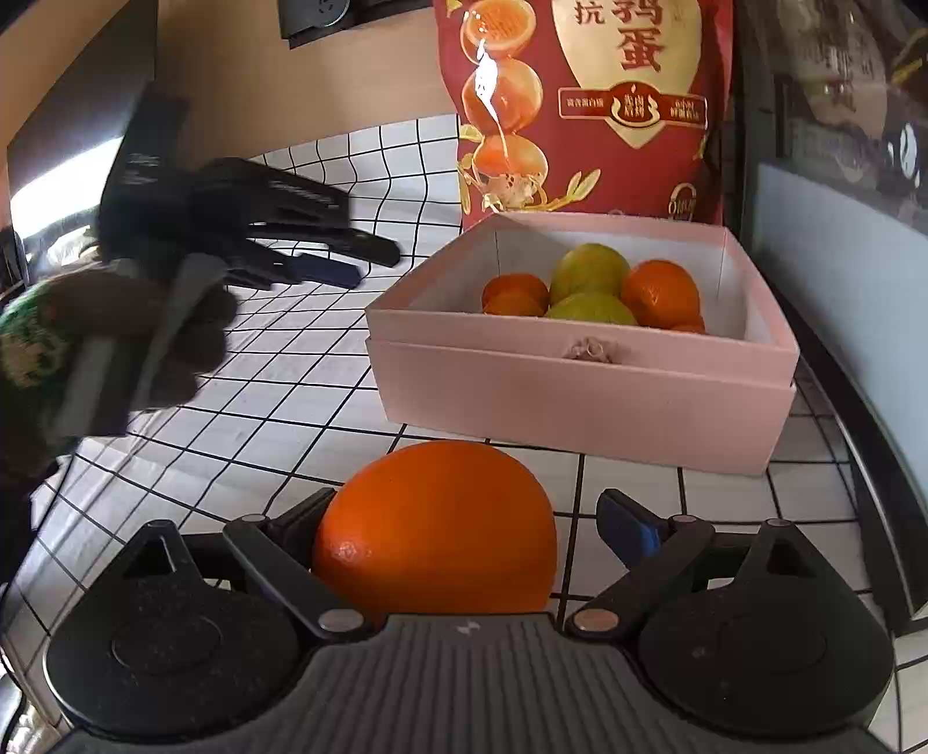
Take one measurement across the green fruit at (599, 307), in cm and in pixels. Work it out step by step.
Physical span: about 3.8 cm
Edge pixels: (556, 303), (629, 310)
Span in the image = sqrt((629 - 556)^2 + (310 - 303)^2) = 73 px
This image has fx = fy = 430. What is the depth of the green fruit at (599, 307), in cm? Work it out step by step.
Distance from the camera = focal length * physical span / span in the image = 430 * 3.8 / 73 = 22.4 cm
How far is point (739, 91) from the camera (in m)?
0.253
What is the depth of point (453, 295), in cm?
28.1
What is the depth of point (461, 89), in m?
0.326
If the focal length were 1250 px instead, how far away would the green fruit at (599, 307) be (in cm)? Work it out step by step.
Distance from the camera = focal length * physical span / span in the image = 1250 * 3.8 / 73 = 65.1 cm
